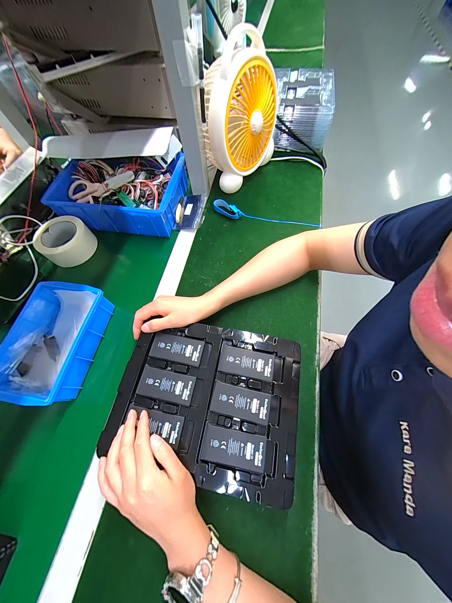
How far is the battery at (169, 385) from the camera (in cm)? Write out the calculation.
Edge pixels: (139, 379), (192, 392)
Actual size ≈ 8.7 cm
Apparent size = √((192 - 139)² + (392 - 379)²) = 55 px
Focal length ≈ 200 px
Depth = focal length × actual size / apparent size = 200 × 8.7 / 55 = 31.6 cm
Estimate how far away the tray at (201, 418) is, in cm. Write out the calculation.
Edge pixels: (100, 433), (294, 482)
Actual size ≈ 30.8 cm
Apparent size = √((294 - 100)² + (482 - 433)²) = 200 px
Depth = focal length × actual size / apparent size = 200 × 30.8 / 200 = 30.8 cm
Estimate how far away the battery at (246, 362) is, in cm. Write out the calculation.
Edge pixels: (219, 357), (273, 368)
Actual size ≈ 9.0 cm
Apparent size = √((273 - 219)² + (368 - 357)²) = 55 px
Depth = focal length × actual size / apparent size = 200 × 9.0 / 55 = 32.7 cm
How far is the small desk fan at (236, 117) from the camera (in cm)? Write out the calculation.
Edge pixels: (240, 23), (237, 191)
Actual size ≈ 39.5 cm
Apparent size = √((240 - 237)² + (191 - 23)²) = 168 px
Depth = focal length × actual size / apparent size = 200 × 39.5 / 168 = 47.0 cm
